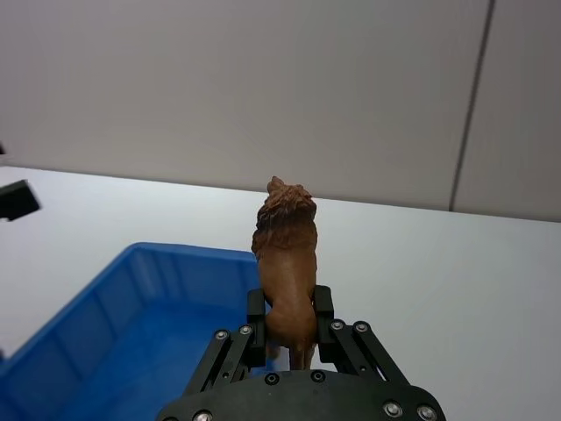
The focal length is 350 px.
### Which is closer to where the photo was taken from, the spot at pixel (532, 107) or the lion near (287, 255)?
The lion near (287, 255)

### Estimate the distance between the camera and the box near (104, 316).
32.1 cm

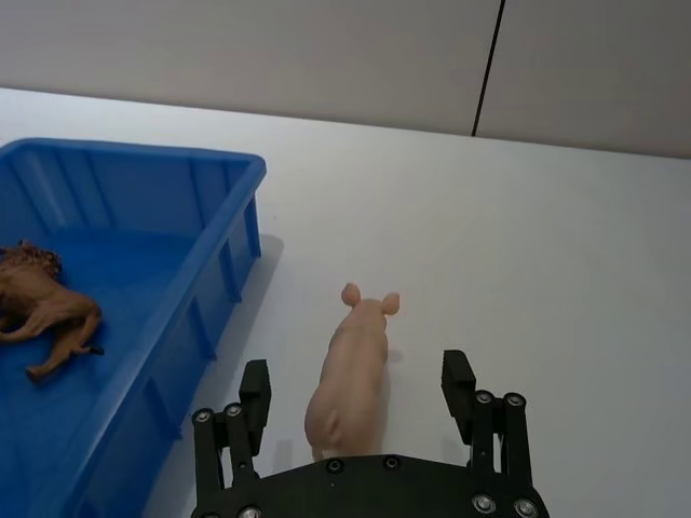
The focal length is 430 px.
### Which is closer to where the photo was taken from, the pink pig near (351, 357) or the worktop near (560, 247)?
The pink pig

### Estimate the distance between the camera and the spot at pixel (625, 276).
31.0 cm

